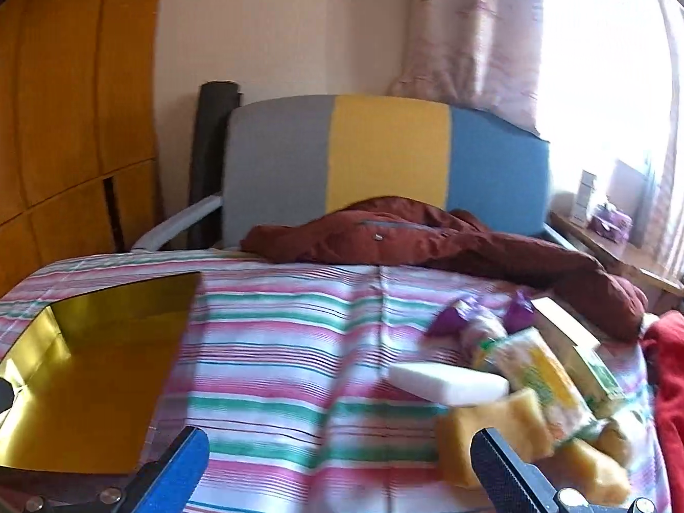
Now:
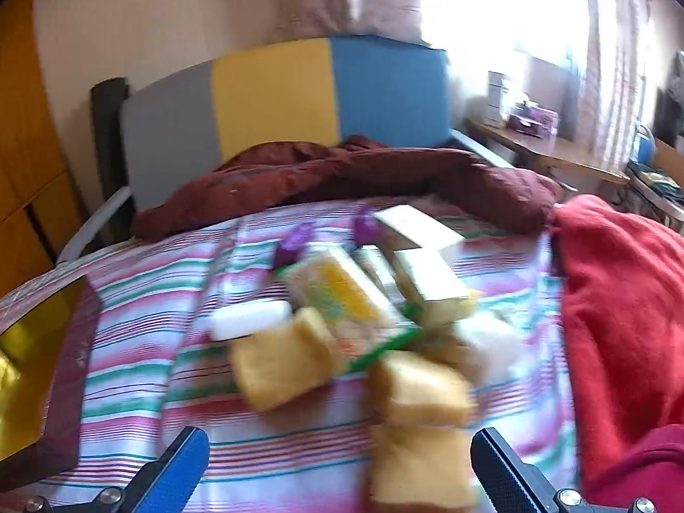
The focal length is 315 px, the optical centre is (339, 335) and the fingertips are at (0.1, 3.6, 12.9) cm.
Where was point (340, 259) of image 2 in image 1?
[543, 346]
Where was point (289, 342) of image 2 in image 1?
[507, 419]
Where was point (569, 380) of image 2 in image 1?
[666, 473]
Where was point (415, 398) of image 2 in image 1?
[605, 480]
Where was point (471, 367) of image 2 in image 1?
[624, 457]
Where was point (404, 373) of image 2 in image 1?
[597, 459]
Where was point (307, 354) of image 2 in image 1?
[523, 434]
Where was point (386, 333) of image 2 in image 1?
[580, 422]
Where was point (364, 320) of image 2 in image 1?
[567, 407]
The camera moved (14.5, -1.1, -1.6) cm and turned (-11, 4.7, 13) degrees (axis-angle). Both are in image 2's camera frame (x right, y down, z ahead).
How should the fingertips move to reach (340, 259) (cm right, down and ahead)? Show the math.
Match in image 1: (543, 346)
Lens distortion: too large to triangulate
Depth by eye: about 24.7 cm
Right of the camera = (x - centre x) * depth / focal length = (340 - 339) * 24.7 / 315 = 0.1 cm
Down from the camera = (y - centre y) * depth / focal length = (259 - 335) * 24.7 / 315 = -6.0 cm
Offset = (right, down, depth) - fingertips = (0.1, -6.0, 24.7) - (0.1, 3.6, 12.9) = (0.0, -9.6, 11.8) cm
Is that point where the fingertips would close? no
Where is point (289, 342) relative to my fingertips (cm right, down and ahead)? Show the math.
Match in image 1: (507, 419)
Lens distortion: too large to triangulate
Depth by eye: about 22.4 cm
Right of the camera = (x - centre x) * depth / focal length = (289 - 339) * 22.4 / 315 = -3.6 cm
Down from the camera = (y - centre y) * depth / focal length = (342 - 335) * 22.4 / 315 = 0.5 cm
Offset = (right, down, depth) - fingertips = (-3.6, 0.5, 22.4) - (0.1, 3.6, 12.9) = (-3.7, -3.1, 9.5) cm
Is that point where the fingertips would close? no
